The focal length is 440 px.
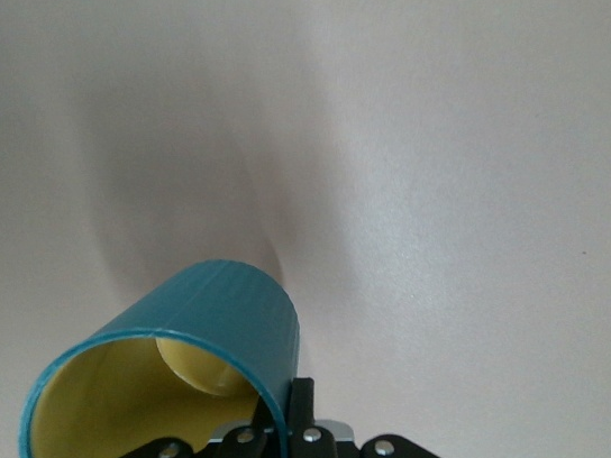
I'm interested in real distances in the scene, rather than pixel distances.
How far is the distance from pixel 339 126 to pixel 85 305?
18.2cm

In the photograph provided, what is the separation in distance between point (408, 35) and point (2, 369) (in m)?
0.308

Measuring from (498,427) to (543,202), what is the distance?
0.460 feet

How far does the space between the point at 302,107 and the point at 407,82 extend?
0.191 ft

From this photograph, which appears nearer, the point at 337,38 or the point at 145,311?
the point at 145,311

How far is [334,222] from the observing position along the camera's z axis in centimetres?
24.7

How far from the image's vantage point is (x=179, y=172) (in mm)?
246

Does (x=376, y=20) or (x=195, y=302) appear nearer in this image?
(x=195, y=302)

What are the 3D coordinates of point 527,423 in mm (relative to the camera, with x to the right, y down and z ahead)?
(138, 121, 260)

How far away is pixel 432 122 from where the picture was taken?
0.782 feet

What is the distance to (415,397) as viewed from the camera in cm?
26.0

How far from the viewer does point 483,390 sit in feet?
0.846

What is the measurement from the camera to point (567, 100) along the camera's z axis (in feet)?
0.769

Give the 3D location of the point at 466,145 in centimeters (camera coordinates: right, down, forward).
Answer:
(8.9, -4.6, 23.9)

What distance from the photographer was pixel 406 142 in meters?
0.240

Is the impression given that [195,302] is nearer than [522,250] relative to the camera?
Yes

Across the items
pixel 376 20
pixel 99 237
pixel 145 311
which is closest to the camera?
pixel 145 311

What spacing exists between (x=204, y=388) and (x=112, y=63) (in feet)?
0.588

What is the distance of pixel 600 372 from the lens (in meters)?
0.254

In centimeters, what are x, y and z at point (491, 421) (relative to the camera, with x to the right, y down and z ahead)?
(11.5, 11.9, 26.0)

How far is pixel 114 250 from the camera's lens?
25.3 centimetres

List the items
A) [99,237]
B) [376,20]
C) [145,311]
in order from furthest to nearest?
[99,237]
[376,20]
[145,311]

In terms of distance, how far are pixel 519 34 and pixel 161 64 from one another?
0.193 metres
